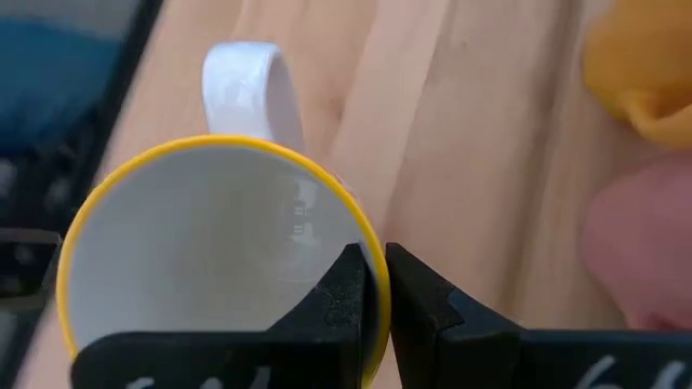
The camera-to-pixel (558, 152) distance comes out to 17 centimetres.
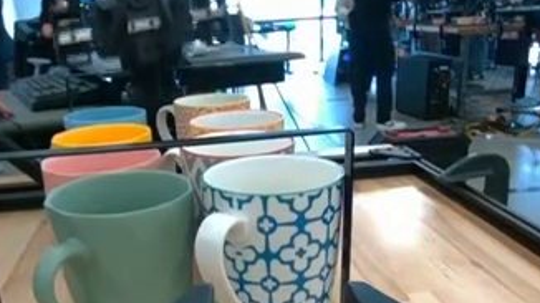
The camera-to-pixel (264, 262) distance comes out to 30 centimetres.
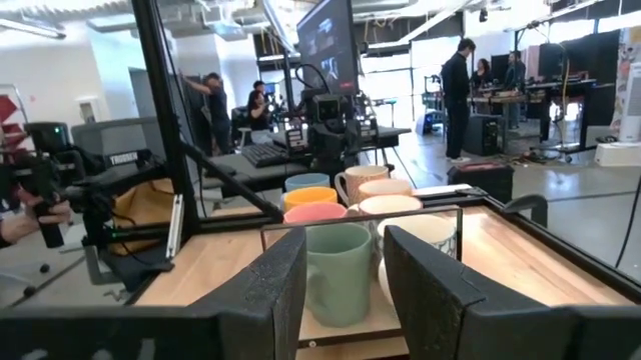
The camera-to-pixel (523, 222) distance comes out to 63 centimetres.
